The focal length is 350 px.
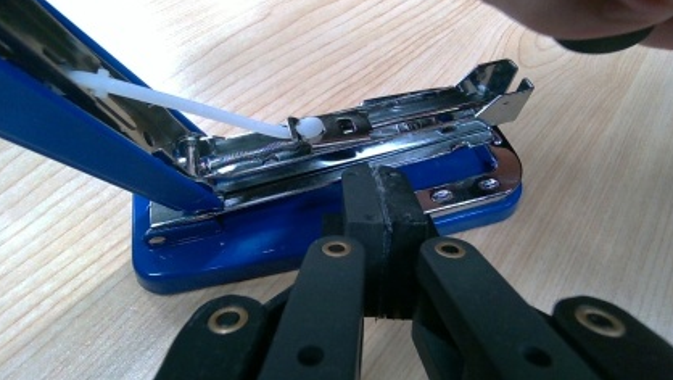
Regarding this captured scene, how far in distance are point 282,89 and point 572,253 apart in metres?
0.134

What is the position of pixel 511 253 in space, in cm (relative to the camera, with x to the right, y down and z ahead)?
(6.0, 2.2, 12.0)

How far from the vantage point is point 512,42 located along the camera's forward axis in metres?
0.191

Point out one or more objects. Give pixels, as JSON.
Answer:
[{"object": "blue stapler", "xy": [317, 214]}]

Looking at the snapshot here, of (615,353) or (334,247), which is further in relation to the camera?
(334,247)

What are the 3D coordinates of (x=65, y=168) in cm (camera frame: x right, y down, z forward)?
(-10.4, -0.8, 13.3)

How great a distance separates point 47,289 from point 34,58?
78 millimetres

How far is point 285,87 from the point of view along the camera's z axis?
0.164m

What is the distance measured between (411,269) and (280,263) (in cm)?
4.6

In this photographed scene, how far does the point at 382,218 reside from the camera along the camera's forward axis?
3.02 inches

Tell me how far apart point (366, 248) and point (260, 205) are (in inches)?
1.74

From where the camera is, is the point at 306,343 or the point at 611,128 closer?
the point at 306,343

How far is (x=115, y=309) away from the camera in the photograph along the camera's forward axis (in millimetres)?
104

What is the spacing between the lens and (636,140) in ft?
0.500

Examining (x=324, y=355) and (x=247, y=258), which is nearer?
(x=324, y=355)

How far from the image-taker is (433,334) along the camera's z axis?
6.9 centimetres

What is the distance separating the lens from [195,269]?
102 millimetres

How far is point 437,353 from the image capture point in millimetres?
67
